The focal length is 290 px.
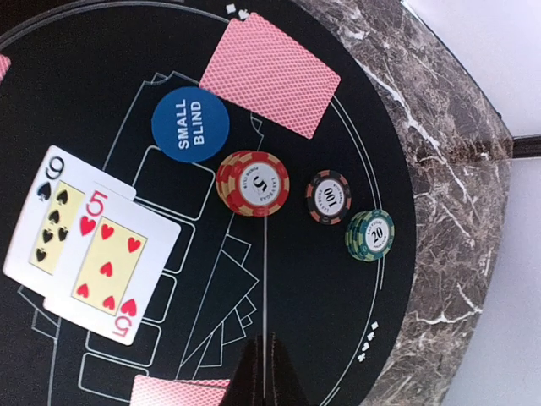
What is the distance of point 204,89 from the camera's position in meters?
0.17

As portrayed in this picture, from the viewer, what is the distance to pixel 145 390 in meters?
0.16

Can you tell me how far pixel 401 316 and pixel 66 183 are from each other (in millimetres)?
301

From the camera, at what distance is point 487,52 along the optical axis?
0.891ft

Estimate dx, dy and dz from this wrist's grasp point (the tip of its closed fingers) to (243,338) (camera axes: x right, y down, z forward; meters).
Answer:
(-0.014, 0.043, 0.095)

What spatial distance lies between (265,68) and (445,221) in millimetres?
244

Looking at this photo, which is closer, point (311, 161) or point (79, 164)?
point (79, 164)

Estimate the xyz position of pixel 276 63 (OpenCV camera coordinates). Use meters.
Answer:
(0.010, -0.101, 0.194)

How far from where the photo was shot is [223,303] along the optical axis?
0.18 meters

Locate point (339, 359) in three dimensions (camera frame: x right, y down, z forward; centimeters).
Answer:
(6.7, 13.7, 22.2)

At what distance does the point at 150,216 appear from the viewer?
0.17 metres

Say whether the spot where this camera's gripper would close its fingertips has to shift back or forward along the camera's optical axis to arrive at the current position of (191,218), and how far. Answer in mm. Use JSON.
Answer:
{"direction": "forward", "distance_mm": 81}

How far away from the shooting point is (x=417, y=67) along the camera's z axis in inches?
10.12

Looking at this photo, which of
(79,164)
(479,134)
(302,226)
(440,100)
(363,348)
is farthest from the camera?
(479,134)

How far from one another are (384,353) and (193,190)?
0.774 feet

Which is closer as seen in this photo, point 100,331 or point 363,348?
point 100,331

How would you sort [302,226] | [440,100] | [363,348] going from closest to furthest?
[302,226] → [363,348] → [440,100]

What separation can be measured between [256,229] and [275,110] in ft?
0.27

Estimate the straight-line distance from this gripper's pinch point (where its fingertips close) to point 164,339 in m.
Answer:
0.11

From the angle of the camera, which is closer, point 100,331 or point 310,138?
point 100,331

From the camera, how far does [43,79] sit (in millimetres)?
135

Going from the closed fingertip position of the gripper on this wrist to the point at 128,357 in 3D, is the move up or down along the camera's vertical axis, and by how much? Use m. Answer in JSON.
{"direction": "down", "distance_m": 0.050}

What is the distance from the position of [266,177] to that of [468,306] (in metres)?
0.35

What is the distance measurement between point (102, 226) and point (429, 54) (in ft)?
1.19

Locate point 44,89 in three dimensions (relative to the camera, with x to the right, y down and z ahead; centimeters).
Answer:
(-13.6, -7.1, 13.6)

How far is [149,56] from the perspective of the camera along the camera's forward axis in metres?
0.16

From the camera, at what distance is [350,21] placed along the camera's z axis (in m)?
0.22
